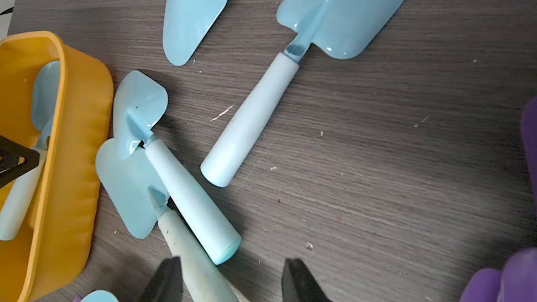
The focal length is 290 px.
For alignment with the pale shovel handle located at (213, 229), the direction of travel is left.
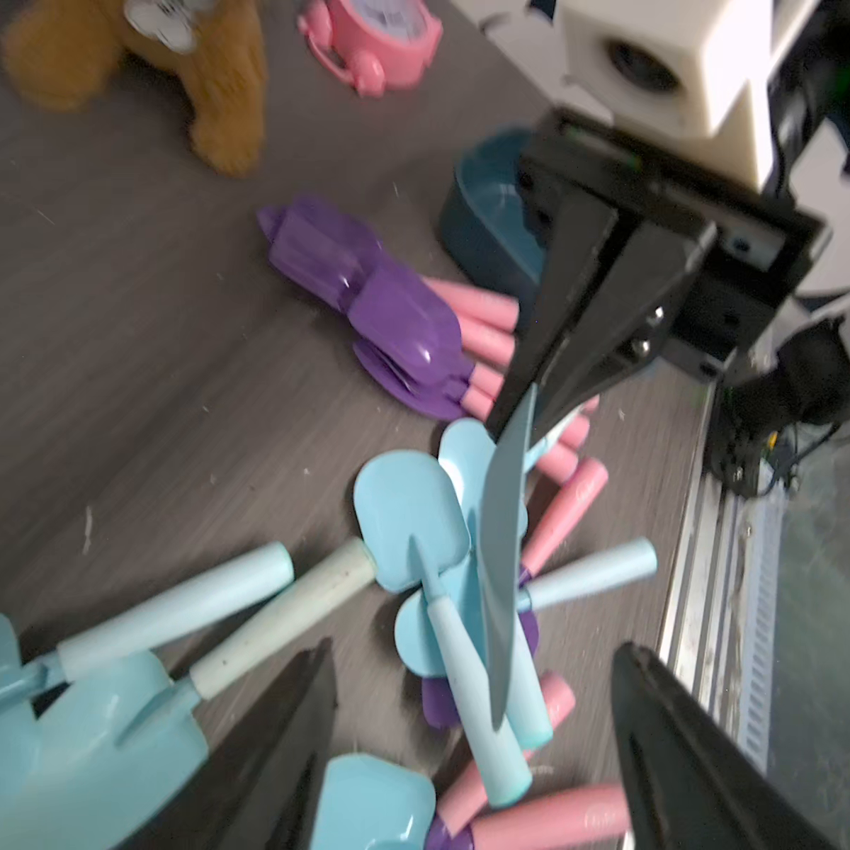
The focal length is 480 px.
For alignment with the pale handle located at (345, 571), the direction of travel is left.
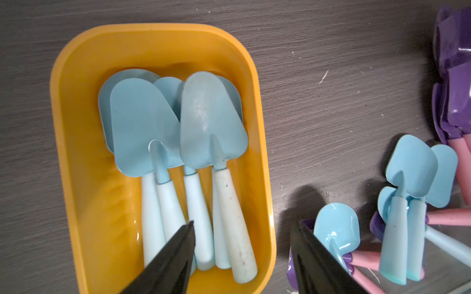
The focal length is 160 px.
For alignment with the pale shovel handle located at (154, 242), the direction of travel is left.
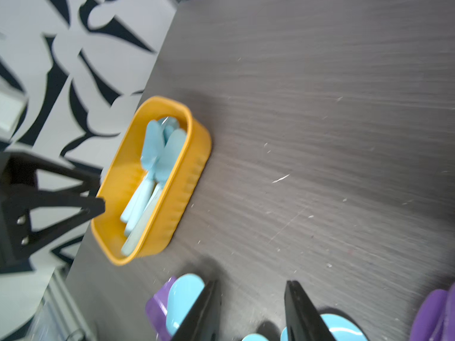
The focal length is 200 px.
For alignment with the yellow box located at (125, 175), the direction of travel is left.
